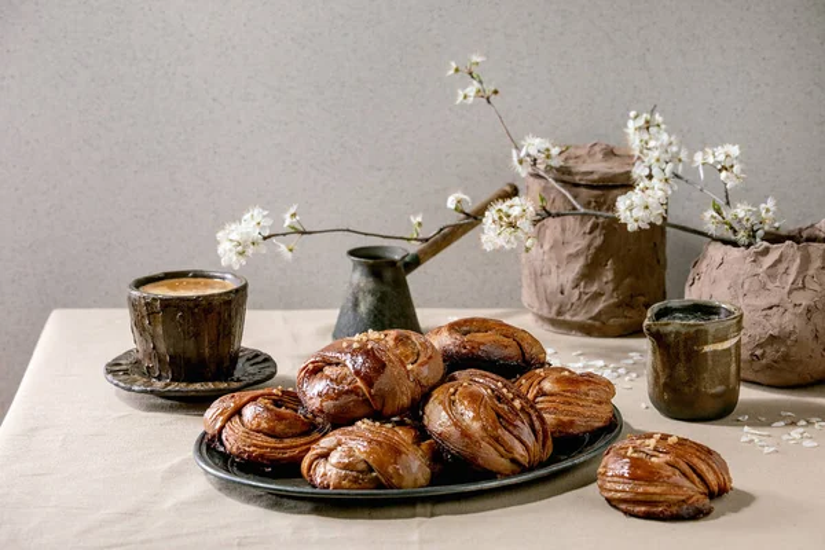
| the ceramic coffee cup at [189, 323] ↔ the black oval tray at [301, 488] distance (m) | 0.26 |
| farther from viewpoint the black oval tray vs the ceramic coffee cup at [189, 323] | ceramic coffee cup |
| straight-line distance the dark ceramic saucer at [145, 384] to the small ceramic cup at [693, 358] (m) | 0.42 |
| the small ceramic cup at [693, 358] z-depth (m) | 1.26 |
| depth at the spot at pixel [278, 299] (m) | 1.74 |
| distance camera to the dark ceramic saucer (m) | 1.32 |
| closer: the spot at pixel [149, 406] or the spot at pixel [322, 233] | spot at pixel [149, 406] |
